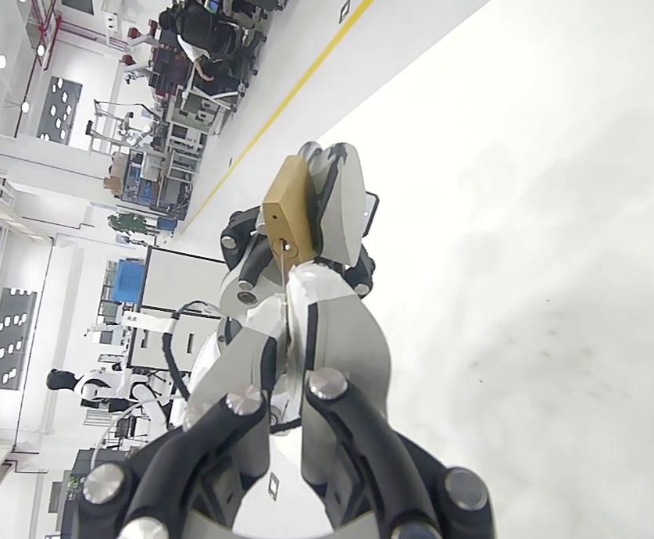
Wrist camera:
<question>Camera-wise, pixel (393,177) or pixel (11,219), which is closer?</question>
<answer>Pixel (393,177)</answer>
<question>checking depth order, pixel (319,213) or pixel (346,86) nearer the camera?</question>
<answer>Pixel (319,213)</answer>
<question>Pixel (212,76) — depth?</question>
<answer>Approximately 4.42 m</answer>
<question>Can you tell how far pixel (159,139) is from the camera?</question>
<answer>Approximately 5.46 m</answer>
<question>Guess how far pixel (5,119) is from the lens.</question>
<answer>Approximately 5.09 m</answer>
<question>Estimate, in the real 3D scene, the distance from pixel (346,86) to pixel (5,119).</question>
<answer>Approximately 5.86 m</answer>
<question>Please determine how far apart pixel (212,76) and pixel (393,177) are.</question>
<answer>Approximately 4.70 m</answer>
